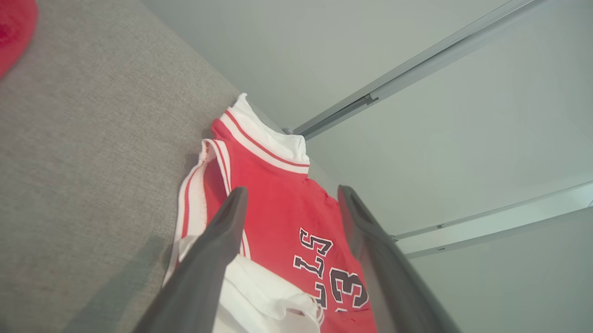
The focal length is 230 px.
Would you say the point at (370, 42) sits under 90 centimeters away from the camera? Return a boolean.
Answer: True
Would you say the point at (276, 250) sits under 40 centimeters away from the camera? Return a boolean.
Answer: True
Would you say the point at (106, 212) sits under 6 centimeters away from the camera? Return a boolean.
Answer: False
